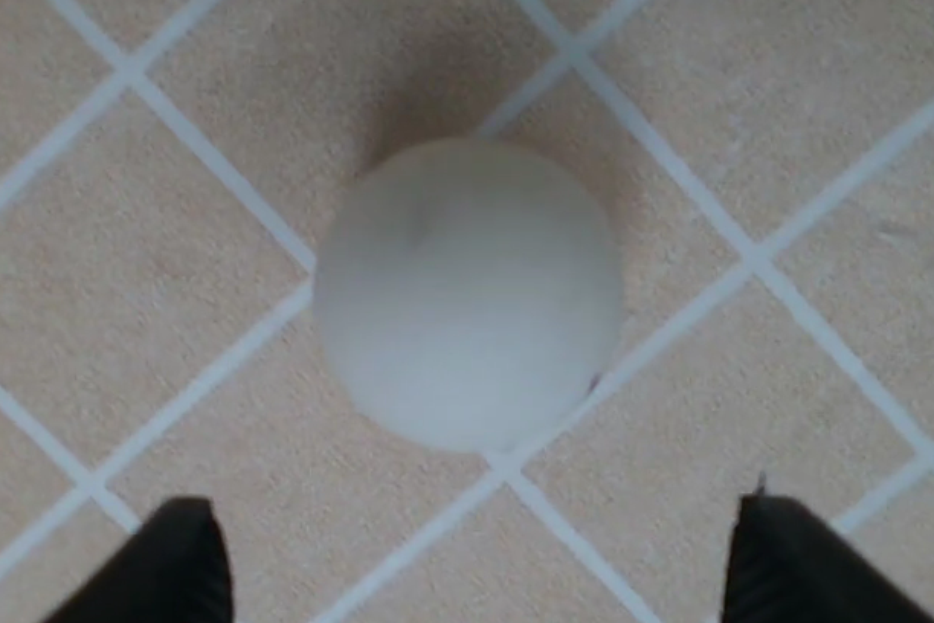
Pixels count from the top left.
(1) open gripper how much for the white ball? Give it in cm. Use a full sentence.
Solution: The real width of the white ball is roughly 3.7 centimetres.
